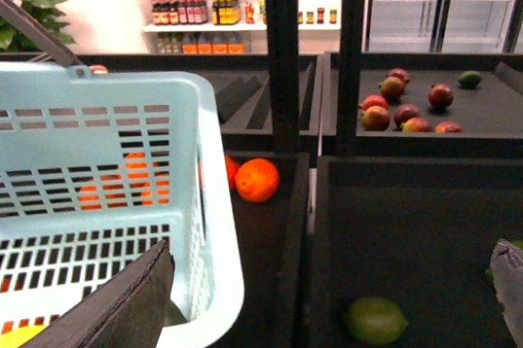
Q1. Looking at this frame, should the TCP go left to align with the basket at (209, 219)? Write 1 for yes and 0 for no.
A1. 1

Q2. how far forward along the gripper's pointing direction is the basket at (209, 219) relative to the finger tips
Give it in centimetres. Leave out the unit.
A2. 13.8

